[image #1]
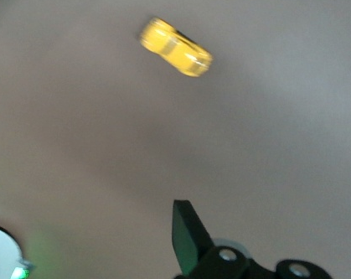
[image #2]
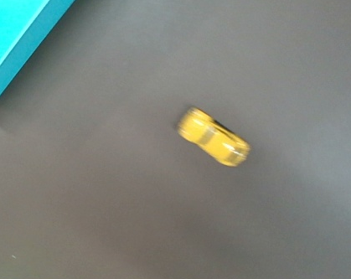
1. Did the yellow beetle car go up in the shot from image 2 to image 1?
yes
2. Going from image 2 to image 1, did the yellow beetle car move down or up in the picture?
up
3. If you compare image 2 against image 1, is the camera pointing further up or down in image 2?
up
